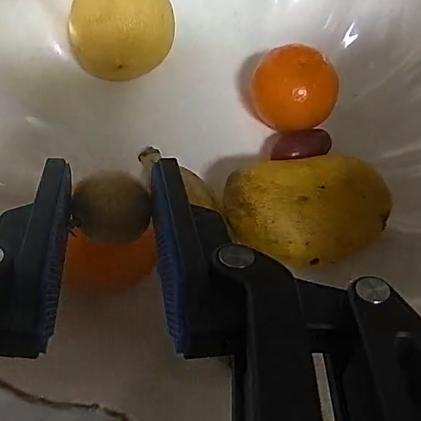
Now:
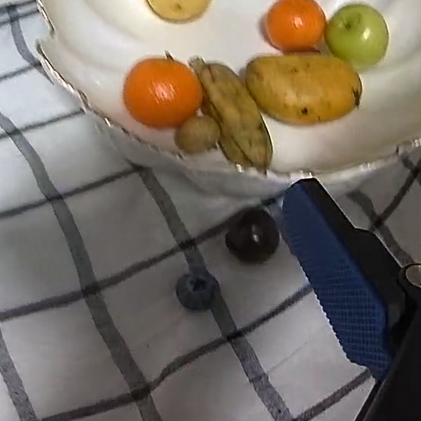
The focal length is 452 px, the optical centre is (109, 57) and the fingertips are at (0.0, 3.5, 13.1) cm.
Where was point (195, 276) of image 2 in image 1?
out of view
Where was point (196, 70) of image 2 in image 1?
[149, 178]
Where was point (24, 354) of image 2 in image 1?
out of view
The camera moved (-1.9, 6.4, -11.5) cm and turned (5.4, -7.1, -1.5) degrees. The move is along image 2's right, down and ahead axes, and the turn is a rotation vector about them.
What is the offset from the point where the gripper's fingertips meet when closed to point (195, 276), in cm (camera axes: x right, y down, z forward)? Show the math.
Same point in image 1: out of view, so can't triangulate
Depth by eye: about 20.1 cm
Right of the camera: about 4.2 cm
Down from the camera: about 10.8 cm
From the fingertips = (right, down, depth) - fingertips = (4.2, 10.8, 20.1) - (0.0, 3.5, 13.1) = (4.2, 7.3, 7.0) cm
Between the fingers? no
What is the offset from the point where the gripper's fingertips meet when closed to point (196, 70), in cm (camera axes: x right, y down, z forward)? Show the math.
Same point in image 1: (149, 178)
Lens distortion: small
Corrected for the turn = (149, 178) rotated by (-5.4, 7.1, 1.5) degrees = (205, 230)
Disparity in y = 230 - 70 = 160 px
Pixels from centre = 230 - 57 = 173 px
Depth = (focal length * move down - pixels from centre * move ahead) / disparity = (452 * 6.4 - 173 * (-11.5)) / 160 = (2892.8 - (-1989.5)) / 160 = 4882.3 / 160 = 30.5 cm
Right of the camera = (x - centre x) * depth / focal length = (196 - 109) * 30.5 / 452 = 5.9 cm
Down from the camera = (y - centre y) * depth / focal length = (70 - 57) * 30.5 / 452 = 0.9 cm
From the fingertips = (right, down, depth) - fingertips = (5.9, 0.9, 30.5) - (0.0, 3.5, 13.1) = (5.9, -2.6, 17.4) cm
Between the fingers? no
